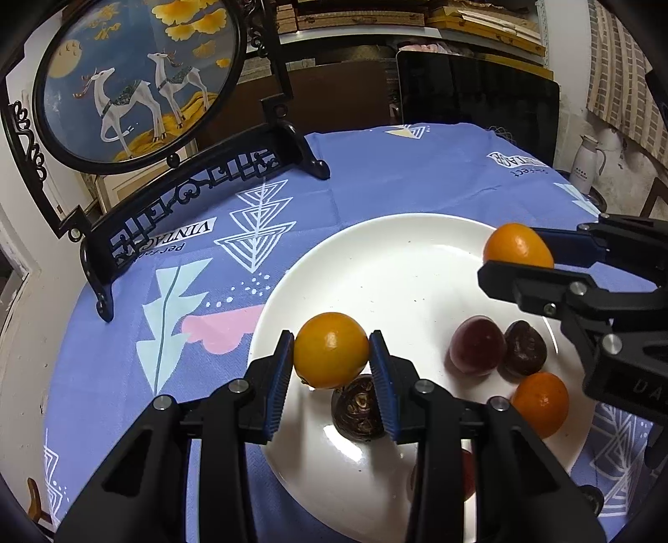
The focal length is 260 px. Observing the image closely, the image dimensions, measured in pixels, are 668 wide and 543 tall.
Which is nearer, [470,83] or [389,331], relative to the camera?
[389,331]

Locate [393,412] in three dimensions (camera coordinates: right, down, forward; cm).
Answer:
(2.0, 4.3, 7.0)

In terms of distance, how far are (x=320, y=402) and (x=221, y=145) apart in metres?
0.342

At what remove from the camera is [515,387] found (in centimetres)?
13.5

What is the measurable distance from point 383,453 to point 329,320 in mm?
95

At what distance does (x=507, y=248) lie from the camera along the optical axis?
0.307ft

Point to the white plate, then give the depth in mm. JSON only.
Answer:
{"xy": [376, 267], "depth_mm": 218}

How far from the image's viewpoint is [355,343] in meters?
0.111

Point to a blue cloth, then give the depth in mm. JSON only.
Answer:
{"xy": [376, 176], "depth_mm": 348}

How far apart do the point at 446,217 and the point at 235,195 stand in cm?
31.4

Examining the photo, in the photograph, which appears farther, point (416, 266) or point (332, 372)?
point (416, 266)

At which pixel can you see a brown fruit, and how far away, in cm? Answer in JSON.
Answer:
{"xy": [525, 349], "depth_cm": 13.2}

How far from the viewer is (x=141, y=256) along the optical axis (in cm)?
30.4

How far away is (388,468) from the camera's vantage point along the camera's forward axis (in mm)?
119

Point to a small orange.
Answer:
(541,403)

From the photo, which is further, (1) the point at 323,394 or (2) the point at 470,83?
(2) the point at 470,83

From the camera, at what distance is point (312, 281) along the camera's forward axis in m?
0.199

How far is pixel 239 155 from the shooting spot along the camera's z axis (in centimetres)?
33.6

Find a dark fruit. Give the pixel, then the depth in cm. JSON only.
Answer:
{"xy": [359, 407], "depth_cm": 12.9}

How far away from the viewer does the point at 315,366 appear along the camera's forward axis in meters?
0.106

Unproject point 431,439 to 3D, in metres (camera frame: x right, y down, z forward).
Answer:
(0.027, 0.044, 0.055)

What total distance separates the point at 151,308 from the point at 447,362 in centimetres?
29.8
